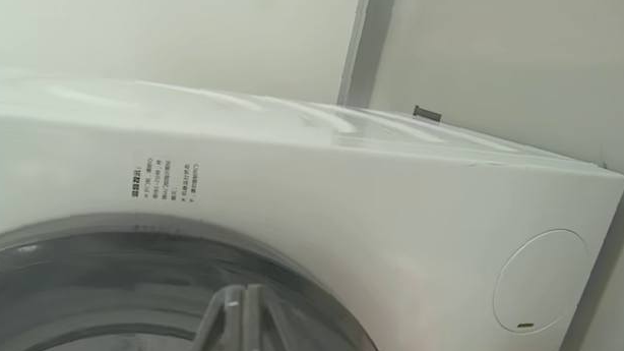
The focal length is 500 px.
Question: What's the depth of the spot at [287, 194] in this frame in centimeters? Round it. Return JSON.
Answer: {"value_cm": 40}

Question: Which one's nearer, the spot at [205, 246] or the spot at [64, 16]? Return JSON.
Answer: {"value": "spot at [205, 246]"}

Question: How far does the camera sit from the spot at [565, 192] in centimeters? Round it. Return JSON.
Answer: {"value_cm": 48}

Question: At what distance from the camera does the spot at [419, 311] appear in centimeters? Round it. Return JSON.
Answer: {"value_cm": 45}

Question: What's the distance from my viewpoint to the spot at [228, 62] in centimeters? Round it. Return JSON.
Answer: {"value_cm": 93}

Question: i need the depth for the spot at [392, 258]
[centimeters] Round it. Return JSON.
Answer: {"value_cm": 44}

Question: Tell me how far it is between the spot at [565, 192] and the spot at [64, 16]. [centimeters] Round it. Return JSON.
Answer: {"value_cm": 77}

